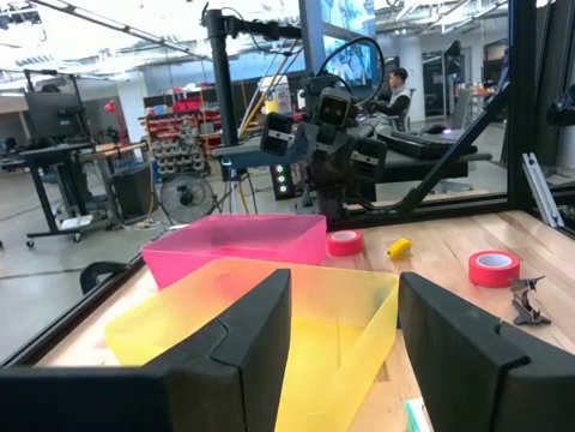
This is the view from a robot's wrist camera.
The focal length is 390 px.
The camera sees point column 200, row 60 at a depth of 4.10 meters.
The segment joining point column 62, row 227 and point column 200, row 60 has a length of 2.11 meters.
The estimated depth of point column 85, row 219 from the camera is 3.58 meters.
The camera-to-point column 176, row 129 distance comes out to 3.39 meters.
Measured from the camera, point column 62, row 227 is 3.51 meters away.
